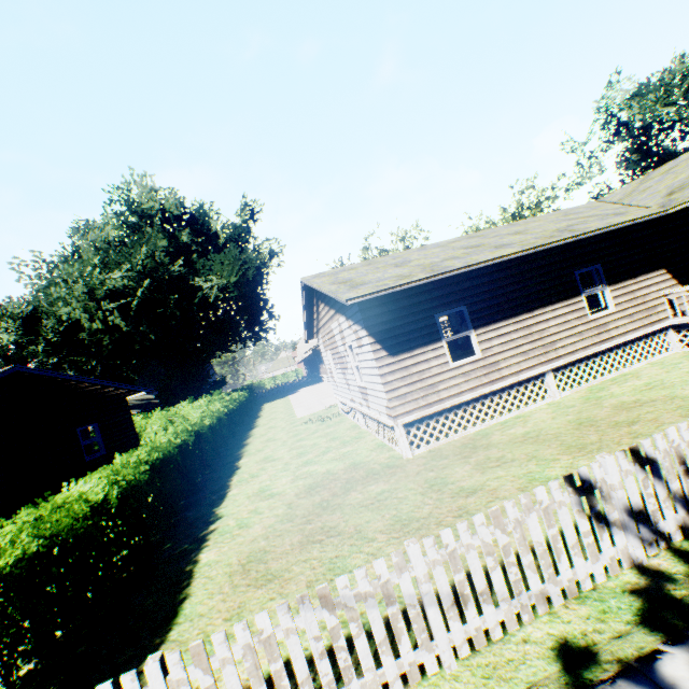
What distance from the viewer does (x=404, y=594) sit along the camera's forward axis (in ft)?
11.1

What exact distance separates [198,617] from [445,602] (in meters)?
4.26

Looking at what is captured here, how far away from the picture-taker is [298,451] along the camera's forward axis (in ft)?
45.5

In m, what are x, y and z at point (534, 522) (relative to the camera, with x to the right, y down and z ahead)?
(2.05, 1.92, 3.72)

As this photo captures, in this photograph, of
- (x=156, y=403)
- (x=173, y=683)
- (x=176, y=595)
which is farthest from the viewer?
(x=156, y=403)

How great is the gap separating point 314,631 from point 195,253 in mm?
43202

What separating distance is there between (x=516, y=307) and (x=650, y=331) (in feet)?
15.9

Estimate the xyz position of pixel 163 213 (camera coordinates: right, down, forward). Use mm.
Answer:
(-20618, -14867, 39156)

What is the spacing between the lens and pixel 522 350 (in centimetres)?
1036

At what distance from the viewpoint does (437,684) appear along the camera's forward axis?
3352mm

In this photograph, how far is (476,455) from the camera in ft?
27.1

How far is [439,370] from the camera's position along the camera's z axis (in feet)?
32.2

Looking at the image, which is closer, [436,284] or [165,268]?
[436,284]

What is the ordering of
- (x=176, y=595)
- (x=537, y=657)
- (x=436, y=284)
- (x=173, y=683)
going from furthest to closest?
(x=436, y=284)
(x=176, y=595)
(x=537, y=657)
(x=173, y=683)

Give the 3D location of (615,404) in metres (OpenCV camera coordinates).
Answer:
(6.88, 1.52, 8.76)

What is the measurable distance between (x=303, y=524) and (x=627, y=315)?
1175 cm

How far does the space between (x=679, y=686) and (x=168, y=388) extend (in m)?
45.0

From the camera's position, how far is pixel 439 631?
3439mm

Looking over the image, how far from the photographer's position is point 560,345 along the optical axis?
1062 cm

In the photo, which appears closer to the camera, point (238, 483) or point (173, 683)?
point (173, 683)

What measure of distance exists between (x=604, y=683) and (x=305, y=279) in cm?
1269

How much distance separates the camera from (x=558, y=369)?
10.7 m

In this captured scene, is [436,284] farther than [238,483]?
No
